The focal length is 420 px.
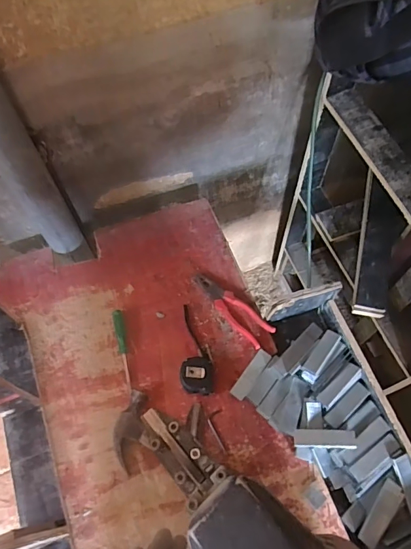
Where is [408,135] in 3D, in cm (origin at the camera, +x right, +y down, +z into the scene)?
(52.5, -35.7, 107.9)

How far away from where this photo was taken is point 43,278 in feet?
2.937

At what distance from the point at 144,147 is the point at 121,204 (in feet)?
0.625

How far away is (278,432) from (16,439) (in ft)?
1.514

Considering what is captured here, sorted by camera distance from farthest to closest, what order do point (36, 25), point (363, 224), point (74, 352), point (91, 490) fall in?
point (363, 224)
point (74, 352)
point (91, 490)
point (36, 25)

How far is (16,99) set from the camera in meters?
0.666

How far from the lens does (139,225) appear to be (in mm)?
942

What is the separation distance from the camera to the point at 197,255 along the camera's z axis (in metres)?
0.910

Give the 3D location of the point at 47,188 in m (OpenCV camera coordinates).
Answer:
(-0.290, -0.158, 0.766)

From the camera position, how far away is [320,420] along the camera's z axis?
74.5cm

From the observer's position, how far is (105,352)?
0.818 m

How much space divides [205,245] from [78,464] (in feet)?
1.611

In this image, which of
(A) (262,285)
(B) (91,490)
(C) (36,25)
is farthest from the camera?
(A) (262,285)

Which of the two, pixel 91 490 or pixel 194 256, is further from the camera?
pixel 194 256

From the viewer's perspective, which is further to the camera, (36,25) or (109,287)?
(109,287)

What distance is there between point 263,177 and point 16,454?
2.763 feet

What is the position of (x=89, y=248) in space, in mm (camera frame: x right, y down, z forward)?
(-270, -60, 972)

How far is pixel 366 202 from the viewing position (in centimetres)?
101.9

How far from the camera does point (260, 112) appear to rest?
2.948 ft

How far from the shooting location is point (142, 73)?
712 millimetres

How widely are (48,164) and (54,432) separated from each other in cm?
49.0

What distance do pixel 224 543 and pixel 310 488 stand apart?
519 millimetres

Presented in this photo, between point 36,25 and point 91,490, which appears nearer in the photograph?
point 36,25
